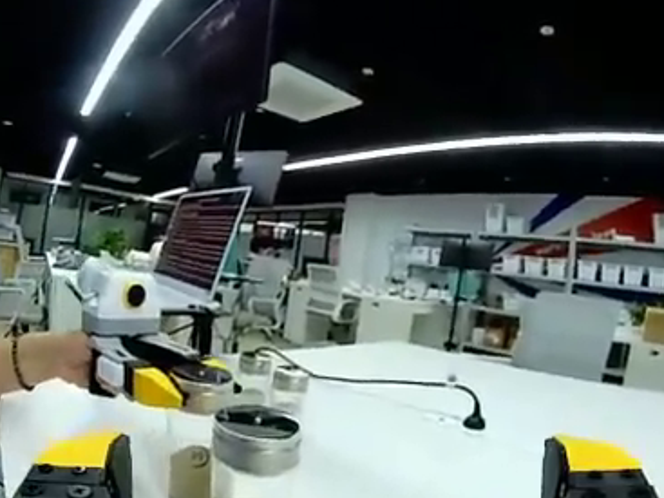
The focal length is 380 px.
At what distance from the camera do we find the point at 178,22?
8.129 ft

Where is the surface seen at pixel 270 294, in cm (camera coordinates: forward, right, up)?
(299.5, -48.9, -35.7)

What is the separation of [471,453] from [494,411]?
0.212m

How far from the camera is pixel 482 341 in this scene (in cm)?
496.8

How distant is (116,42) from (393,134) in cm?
325.0

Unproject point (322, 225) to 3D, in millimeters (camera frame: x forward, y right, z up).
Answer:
(6101, -145, 377)

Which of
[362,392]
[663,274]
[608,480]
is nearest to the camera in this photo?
[608,480]

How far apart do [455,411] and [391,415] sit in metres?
0.129

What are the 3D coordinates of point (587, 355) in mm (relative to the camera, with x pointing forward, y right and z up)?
(1224, 1010, -410)

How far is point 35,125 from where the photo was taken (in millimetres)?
4274

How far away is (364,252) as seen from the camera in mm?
5944

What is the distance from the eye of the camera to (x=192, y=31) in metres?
0.875

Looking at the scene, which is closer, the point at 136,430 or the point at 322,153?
the point at 136,430

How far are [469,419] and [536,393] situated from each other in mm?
332

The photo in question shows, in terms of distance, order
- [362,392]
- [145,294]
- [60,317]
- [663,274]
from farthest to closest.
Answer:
[663,274] → [60,317] → [362,392] → [145,294]

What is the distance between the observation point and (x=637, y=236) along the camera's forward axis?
3.777 meters

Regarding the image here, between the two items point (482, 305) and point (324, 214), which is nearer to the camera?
point (482, 305)

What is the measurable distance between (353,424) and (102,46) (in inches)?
147.40

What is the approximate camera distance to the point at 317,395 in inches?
25.31

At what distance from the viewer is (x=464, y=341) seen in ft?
16.228

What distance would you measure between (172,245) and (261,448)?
0.838 metres

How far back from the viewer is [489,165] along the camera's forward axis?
199.86 inches

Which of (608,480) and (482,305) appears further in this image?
(482,305)
